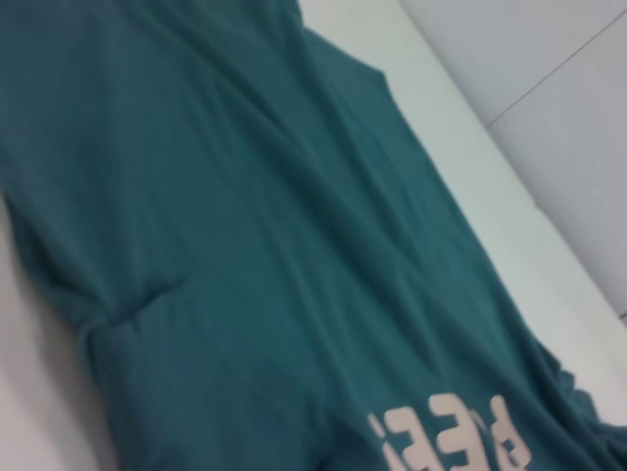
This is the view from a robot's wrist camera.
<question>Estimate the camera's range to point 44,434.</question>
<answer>It's about 191 mm away.</answer>
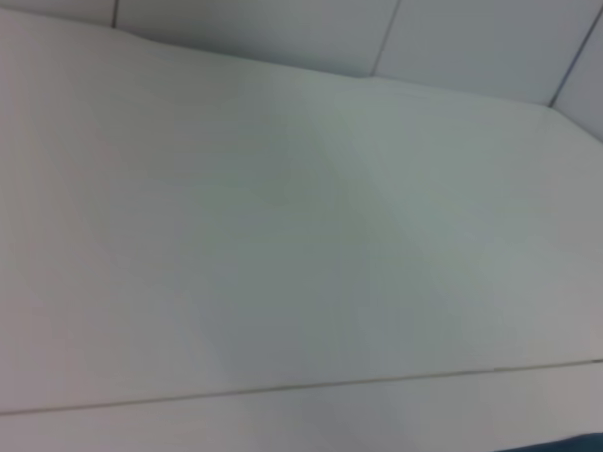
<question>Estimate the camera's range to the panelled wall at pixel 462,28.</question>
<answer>It's about 964 mm away.</answer>
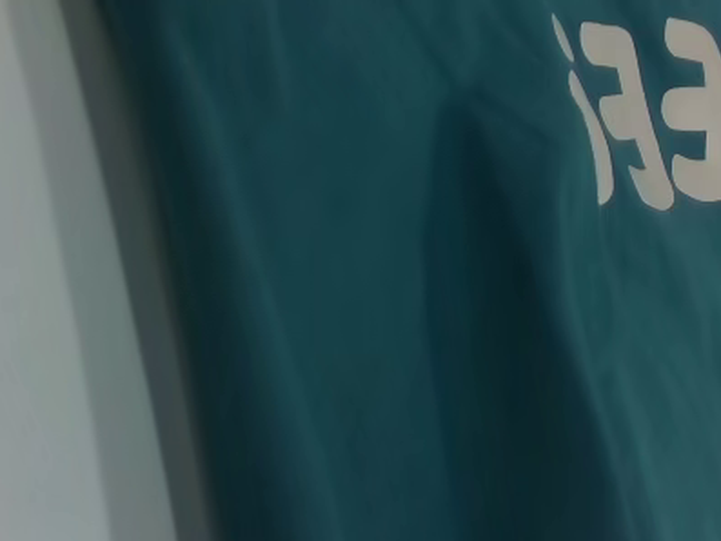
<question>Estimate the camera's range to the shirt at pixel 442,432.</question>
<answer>It's about 219 mm away.</answer>
